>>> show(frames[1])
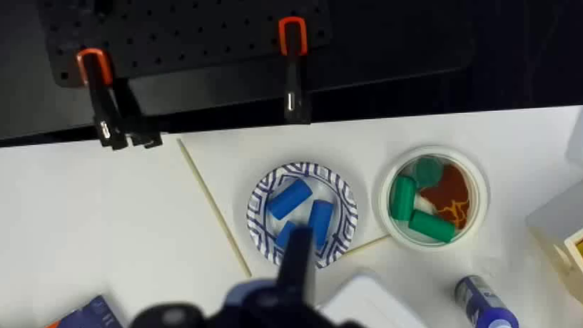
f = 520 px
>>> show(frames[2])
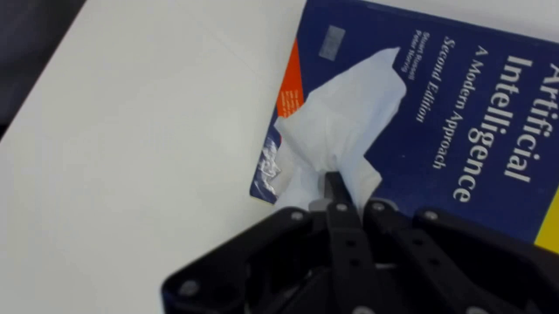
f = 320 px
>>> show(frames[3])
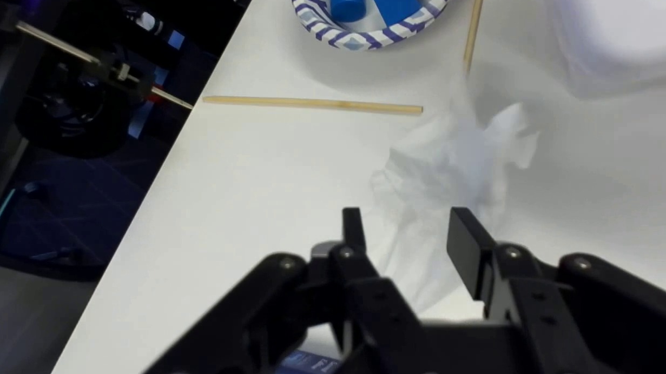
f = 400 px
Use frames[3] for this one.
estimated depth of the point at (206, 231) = 369 mm
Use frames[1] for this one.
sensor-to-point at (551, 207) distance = 711 mm
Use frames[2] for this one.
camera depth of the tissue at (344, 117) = 166 mm
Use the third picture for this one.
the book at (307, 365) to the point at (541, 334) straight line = 234 mm
